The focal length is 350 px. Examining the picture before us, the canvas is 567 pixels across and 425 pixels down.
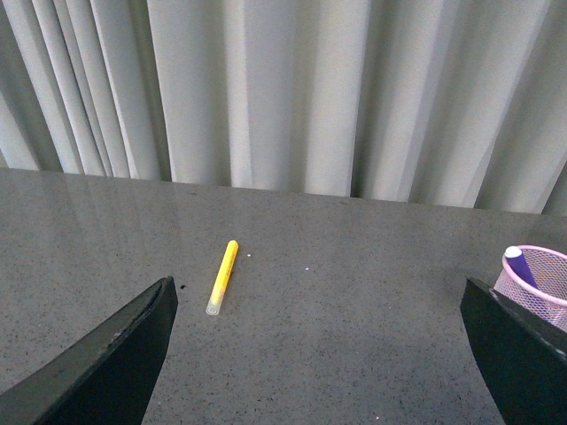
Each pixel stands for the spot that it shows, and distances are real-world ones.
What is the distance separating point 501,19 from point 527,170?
26.9cm

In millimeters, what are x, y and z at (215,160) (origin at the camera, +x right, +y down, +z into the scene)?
(-134, -113, 699)

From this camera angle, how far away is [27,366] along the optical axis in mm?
347

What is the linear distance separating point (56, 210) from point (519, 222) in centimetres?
81.6

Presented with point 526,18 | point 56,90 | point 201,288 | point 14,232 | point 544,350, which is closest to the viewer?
point 544,350

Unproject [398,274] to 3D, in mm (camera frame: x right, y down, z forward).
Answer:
(160, 80, 491)

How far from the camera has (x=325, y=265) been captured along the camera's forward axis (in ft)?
1.64

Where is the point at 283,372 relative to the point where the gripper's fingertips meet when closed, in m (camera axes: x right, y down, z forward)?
(-0.008, 0.134, 0.252)

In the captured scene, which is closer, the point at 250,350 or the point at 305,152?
the point at 250,350

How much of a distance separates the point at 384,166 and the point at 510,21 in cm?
27.6

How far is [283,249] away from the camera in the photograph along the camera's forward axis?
20.85 inches

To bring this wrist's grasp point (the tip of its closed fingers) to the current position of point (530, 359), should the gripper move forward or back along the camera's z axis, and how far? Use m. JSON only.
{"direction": "back", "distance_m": 0.026}

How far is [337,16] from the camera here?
1.702 ft

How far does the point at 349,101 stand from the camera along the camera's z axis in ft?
1.91

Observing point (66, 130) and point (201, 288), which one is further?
point (66, 130)

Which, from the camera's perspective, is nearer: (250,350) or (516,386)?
(516,386)

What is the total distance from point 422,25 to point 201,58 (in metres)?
0.35

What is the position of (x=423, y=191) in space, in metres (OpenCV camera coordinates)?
(0.282, -0.052, 0.708)

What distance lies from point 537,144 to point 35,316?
0.80m

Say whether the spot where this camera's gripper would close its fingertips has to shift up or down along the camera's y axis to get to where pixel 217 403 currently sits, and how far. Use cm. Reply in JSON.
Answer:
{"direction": "down", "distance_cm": 14.9}

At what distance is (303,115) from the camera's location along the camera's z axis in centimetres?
63.9

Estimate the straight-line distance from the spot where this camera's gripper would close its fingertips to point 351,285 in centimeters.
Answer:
38.1

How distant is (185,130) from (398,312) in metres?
0.47

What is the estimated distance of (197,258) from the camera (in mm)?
502

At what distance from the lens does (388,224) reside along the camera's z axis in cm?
60.6

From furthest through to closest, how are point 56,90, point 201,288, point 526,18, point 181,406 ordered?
point 56,90 > point 526,18 > point 201,288 > point 181,406

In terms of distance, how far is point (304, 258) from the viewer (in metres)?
0.51
